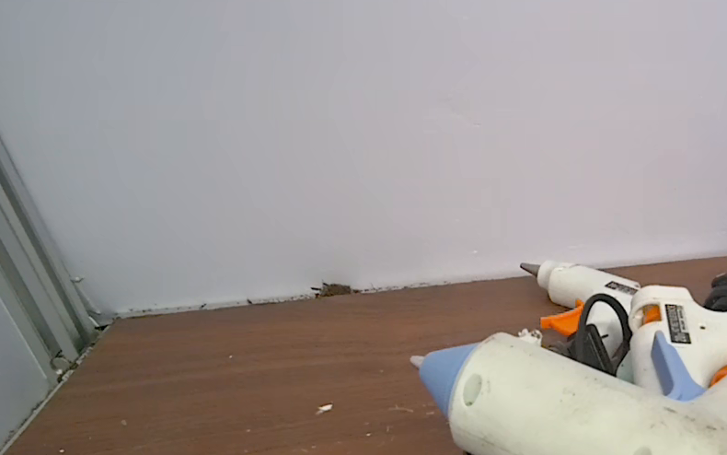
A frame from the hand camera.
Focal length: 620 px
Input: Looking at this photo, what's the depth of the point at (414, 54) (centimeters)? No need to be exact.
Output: 47 cm
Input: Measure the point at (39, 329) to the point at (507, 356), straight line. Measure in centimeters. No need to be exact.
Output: 43 cm
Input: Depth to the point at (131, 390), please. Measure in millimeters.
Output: 424 mm
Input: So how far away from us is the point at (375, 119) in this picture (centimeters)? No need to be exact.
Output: 49 cm
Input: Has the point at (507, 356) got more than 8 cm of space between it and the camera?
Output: Yes
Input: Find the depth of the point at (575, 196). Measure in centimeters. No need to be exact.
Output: 48 cm
